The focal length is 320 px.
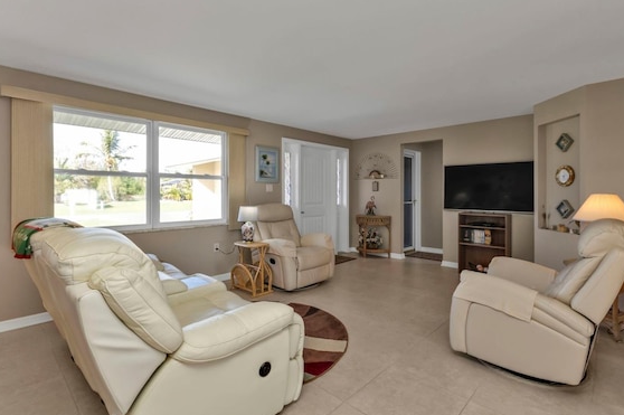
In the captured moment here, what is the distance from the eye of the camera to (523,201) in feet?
14.0

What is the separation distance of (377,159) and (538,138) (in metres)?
2.76

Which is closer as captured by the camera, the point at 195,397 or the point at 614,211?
the point at 195,397

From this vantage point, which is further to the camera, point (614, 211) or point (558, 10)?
point (614, 211)

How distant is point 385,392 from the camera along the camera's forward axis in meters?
1.96

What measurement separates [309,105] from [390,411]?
10.7 ft

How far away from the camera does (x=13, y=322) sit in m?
2.98

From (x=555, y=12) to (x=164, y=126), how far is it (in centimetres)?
384

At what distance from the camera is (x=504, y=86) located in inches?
125

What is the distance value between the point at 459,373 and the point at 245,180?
347 cm

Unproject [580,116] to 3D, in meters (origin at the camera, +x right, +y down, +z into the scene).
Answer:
(2.72, -0.92, 3.10)

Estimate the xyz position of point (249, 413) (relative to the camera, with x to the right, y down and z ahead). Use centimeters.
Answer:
(-30, 99, 160)

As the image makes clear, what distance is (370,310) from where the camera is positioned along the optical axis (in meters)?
3.28

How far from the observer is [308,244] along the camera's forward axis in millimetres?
4485

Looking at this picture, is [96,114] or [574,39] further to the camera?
[96,114]

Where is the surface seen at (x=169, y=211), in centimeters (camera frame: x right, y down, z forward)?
(-173, 5, 397)

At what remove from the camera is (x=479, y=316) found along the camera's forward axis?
84.9 inches

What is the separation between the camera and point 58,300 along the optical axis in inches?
58.0

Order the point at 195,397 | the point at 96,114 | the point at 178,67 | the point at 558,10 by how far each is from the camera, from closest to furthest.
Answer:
the point at 195,397
the point at 558,10
the point at 178,67
the point at 96,114

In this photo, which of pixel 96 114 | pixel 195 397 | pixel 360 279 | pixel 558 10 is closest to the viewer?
pixel 195 397

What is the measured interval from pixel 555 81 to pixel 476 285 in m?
2.30

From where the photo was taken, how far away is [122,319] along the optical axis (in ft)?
4.05

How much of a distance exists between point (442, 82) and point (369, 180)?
10.7 ft
